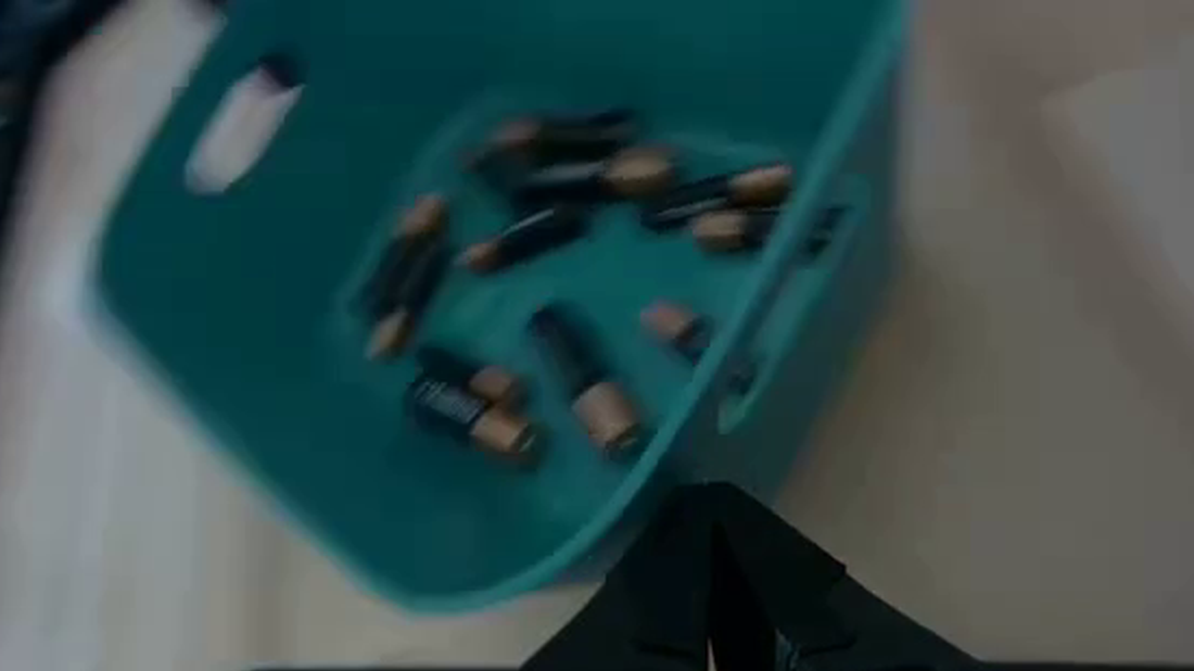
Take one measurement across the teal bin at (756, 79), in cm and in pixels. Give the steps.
True size ≈ 20.6 cm
Opposite edges: (105, 305), (878, 305)
Size in the image = 878 − 105 = 773 px
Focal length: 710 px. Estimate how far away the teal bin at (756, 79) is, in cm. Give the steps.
Distance = focal length × true size ÷ size in the image = 710 × 20.6 ÷ 773 = 18.9 cm
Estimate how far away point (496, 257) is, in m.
0.222
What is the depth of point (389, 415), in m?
0.221
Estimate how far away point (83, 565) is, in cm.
29.1
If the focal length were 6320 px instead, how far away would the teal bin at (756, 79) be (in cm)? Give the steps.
Distance = focal length × true size ÷ size in the image = 6320 × 20.6 ÷ 773 = 168.4 cm
